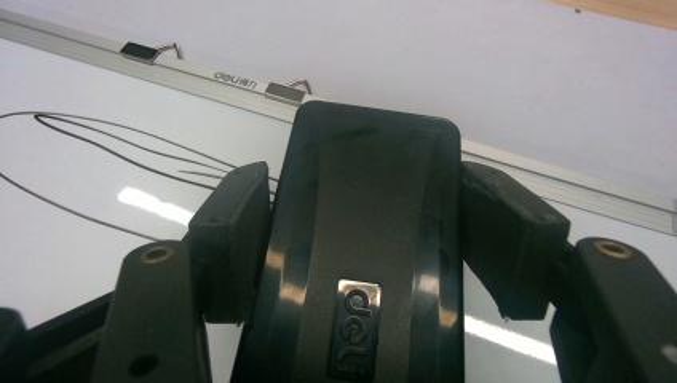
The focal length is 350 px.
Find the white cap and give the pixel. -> I don't see any white cap in this image.
What depth would a depth sensor at the camera report for the surface at <532, 187>? -> Approximately 15.1 cm
Find a black board eraser. Give the pixel, then the depth in centimetres. -> <368, 184>, 8.7 cm
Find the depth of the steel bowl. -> This image doesn't seem to have a steel bowl in it.
